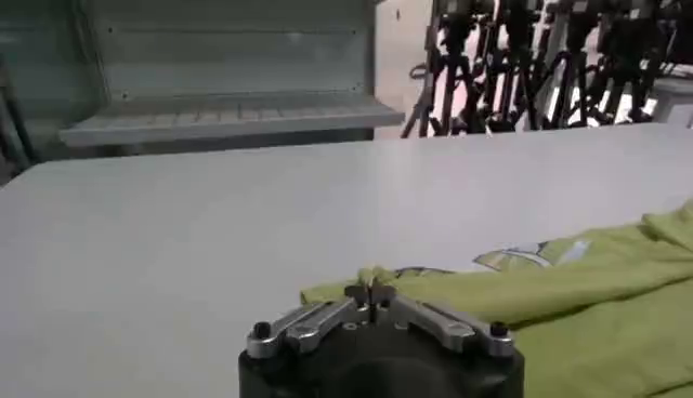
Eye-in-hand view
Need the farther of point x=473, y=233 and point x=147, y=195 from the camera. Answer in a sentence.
Point x=147, y=195 is further.
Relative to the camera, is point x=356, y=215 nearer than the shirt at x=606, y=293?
no
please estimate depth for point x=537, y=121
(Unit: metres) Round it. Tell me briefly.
Roughly 1.56 m.
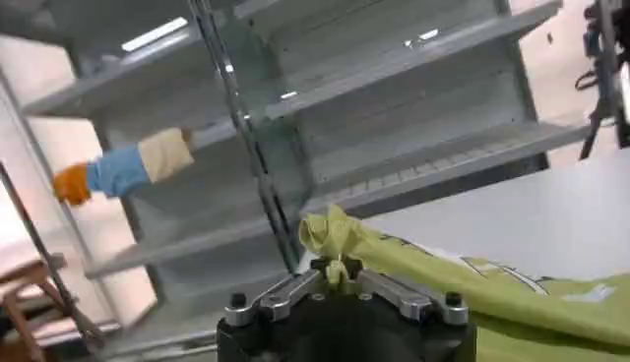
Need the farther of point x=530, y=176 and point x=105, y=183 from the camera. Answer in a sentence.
Point x=105, y=183 is further.
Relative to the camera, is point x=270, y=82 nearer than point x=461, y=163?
no
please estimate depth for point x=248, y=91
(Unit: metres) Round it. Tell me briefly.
Roughly 1.02 m.
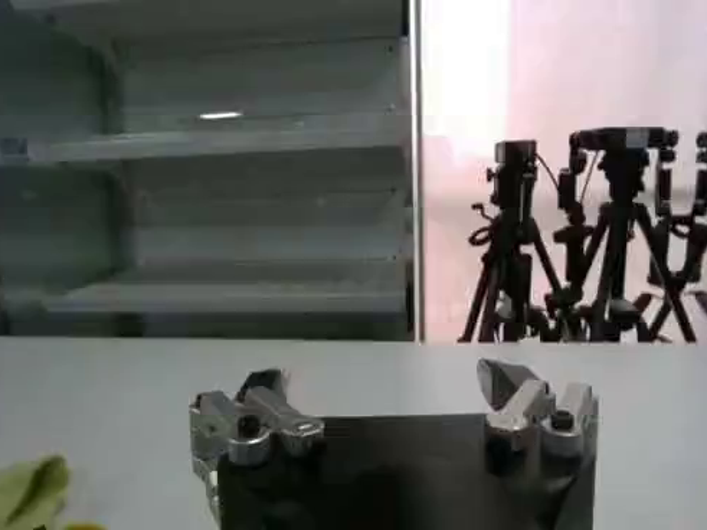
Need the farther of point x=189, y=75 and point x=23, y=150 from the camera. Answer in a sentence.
Point x=189, y=75 is further.
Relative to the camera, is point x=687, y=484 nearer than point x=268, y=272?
yes
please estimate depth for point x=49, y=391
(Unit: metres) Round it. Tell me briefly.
Roughly 0.52 m.
